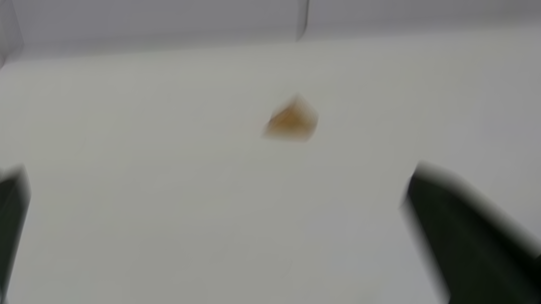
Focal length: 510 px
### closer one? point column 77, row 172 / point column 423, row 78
point column 77, row 172

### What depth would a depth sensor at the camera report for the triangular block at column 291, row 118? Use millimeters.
about 533 mm

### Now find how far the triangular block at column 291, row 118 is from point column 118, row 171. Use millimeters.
about 184 mm

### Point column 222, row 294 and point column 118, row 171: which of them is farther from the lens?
point column 118, row 171

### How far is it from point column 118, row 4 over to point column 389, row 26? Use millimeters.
about 376 mm

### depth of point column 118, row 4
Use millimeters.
about 678 mm

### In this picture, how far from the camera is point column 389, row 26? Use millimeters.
about 763 mm

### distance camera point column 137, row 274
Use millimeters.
about 366 mm

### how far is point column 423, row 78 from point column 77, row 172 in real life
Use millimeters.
about 415 mm

